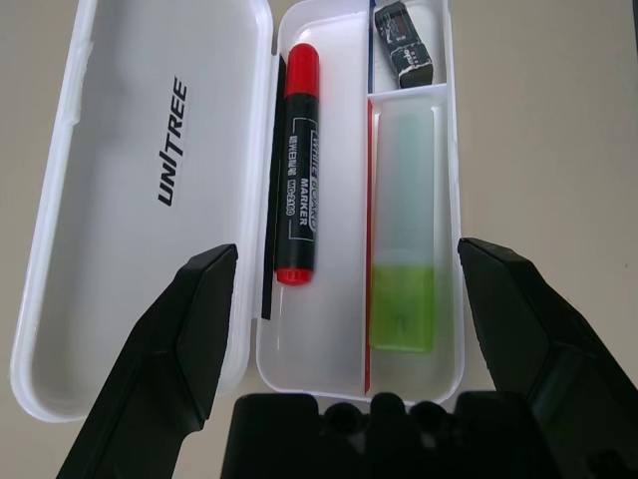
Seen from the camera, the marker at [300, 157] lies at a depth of 7 in.
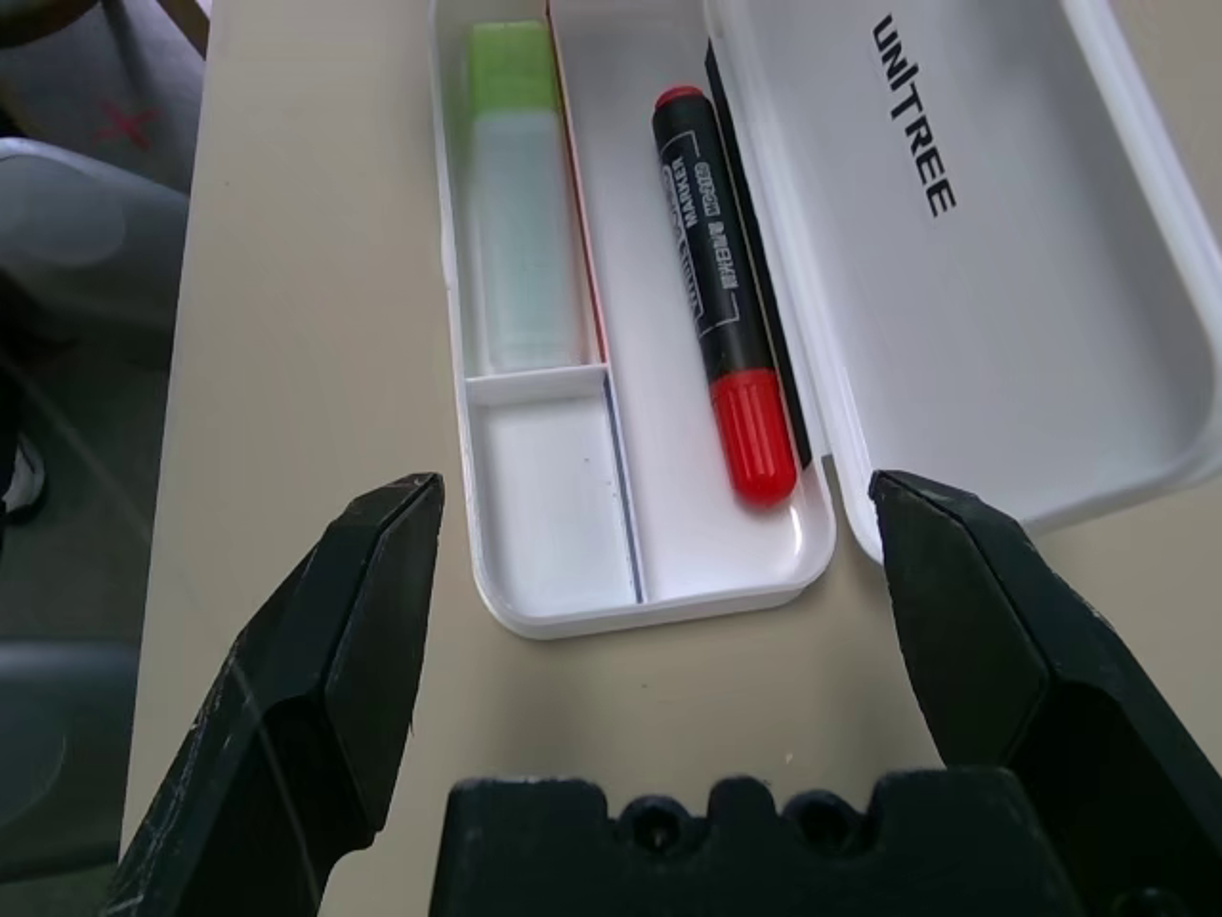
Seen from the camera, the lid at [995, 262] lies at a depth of 6 in.
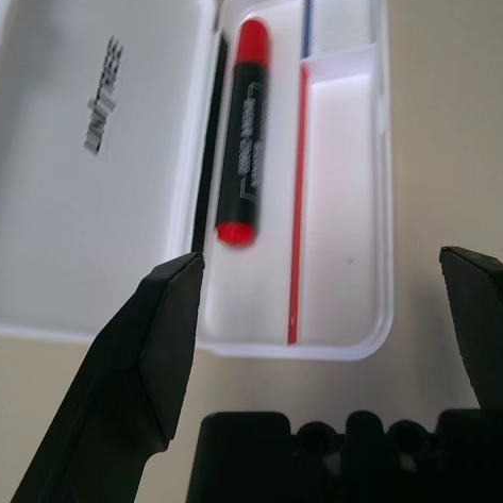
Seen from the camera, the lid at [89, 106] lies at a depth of 7 in.
